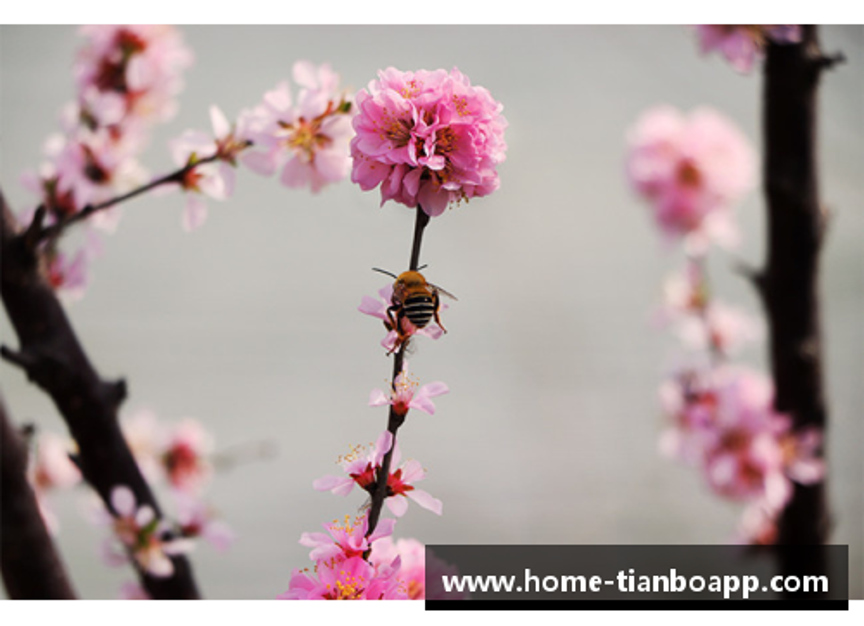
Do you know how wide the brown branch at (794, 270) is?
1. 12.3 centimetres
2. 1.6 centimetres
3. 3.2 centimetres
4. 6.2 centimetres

2

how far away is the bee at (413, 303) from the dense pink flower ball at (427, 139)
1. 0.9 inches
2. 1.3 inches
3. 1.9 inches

2

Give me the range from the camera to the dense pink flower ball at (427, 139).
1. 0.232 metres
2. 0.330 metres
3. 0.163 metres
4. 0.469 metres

1

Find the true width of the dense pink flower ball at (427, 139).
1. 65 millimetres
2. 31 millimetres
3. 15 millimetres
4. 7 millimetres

2

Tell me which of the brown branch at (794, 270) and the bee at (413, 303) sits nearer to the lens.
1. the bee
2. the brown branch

1

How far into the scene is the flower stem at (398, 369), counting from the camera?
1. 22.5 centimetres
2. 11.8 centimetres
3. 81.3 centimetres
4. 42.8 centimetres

1

